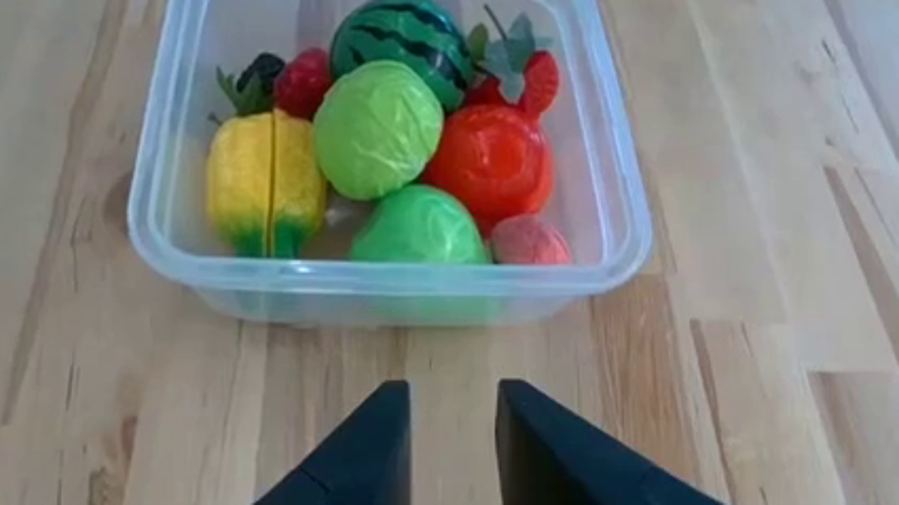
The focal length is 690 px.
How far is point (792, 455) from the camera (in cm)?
27.2
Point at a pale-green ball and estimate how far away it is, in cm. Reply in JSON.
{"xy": [379, 125], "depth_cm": 24.3}
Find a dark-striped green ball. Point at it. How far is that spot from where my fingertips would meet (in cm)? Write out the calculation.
Where the fingertips would meet: pixel (457, 413), depth ≈ 10.9 cm
Dark-striped green ball: pixel (400, 26), depth ≈ 27.6 cm
Ahead = object depth - fingertip depth = 27.6 - 10.9 = 16.7 cm
Right of the fingertips ≈ -0.7 cm
Down from the fingertips ≈ -12.7 cm
Distance = √(ahead² + right² + down²) = √(16.7² + (-0.7)² + (-12.7)²) = 21.0 cm
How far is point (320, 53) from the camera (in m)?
0.30
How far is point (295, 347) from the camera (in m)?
0.27
